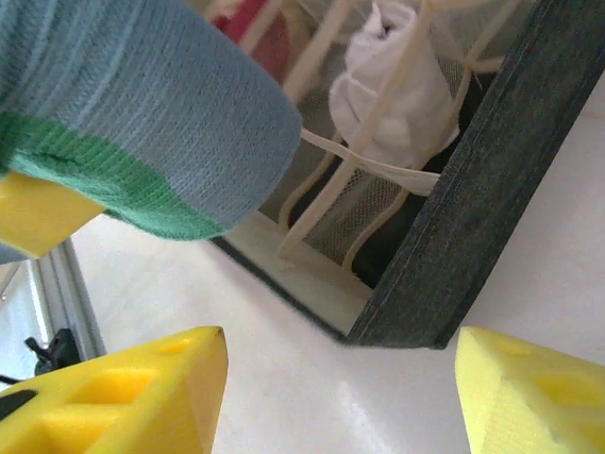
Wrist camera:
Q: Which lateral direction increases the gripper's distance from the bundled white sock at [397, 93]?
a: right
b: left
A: b
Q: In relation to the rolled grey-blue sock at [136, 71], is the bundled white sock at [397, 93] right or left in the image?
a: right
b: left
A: a
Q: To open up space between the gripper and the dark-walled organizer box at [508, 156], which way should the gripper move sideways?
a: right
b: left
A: b
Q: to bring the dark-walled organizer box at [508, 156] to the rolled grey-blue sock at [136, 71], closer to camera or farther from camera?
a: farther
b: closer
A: b
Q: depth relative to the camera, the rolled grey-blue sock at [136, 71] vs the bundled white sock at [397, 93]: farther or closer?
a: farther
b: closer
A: b
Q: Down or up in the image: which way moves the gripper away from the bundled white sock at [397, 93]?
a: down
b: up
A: a
